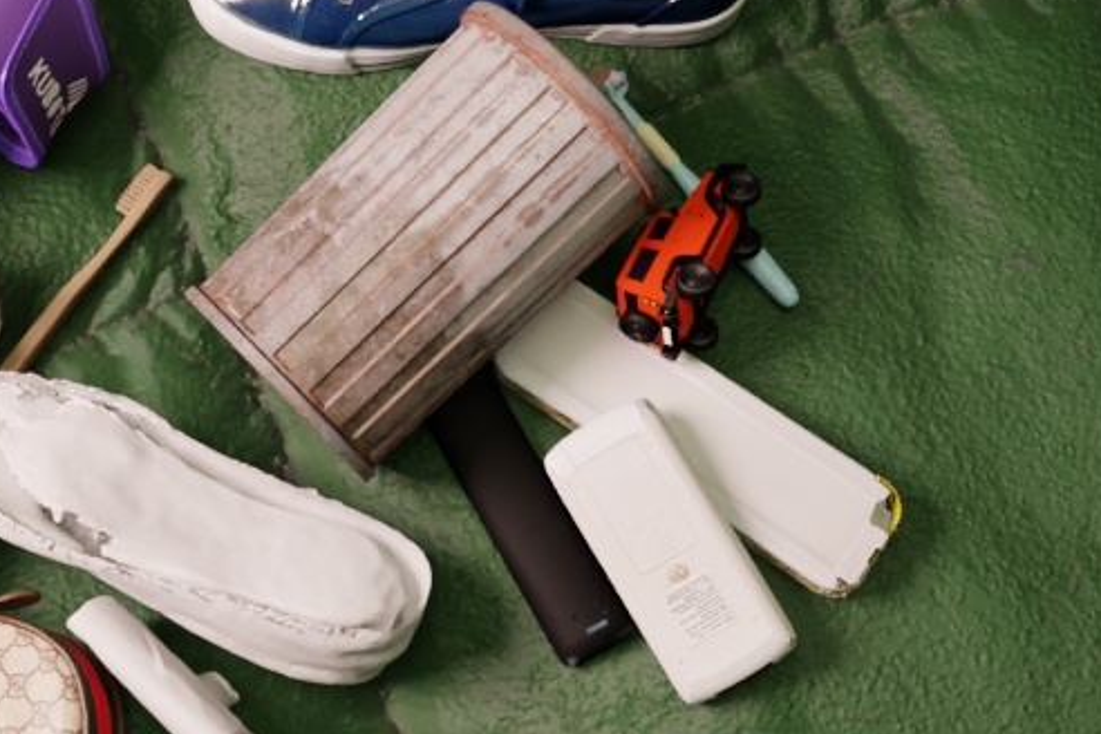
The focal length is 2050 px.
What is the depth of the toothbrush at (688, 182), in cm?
103.9
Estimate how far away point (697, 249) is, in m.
0.958
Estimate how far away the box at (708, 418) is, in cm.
98.6
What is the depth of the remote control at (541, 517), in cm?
97.6
